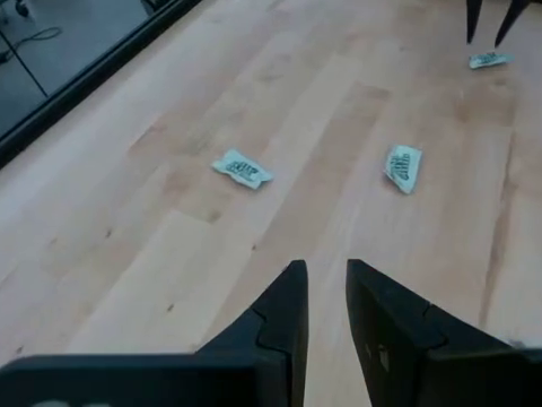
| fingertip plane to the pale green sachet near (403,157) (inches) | 10.5 |
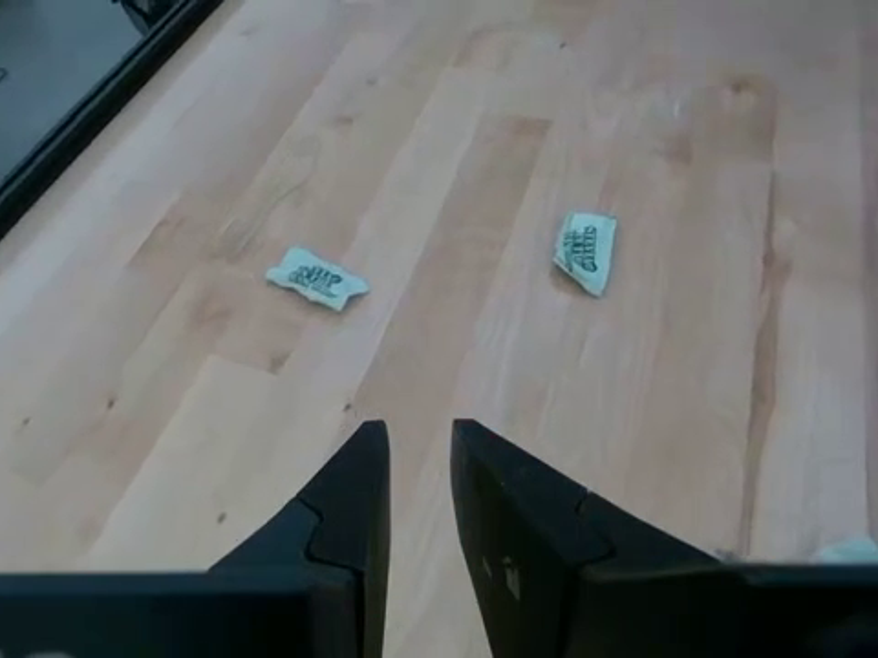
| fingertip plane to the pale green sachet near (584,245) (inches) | 9.7 |
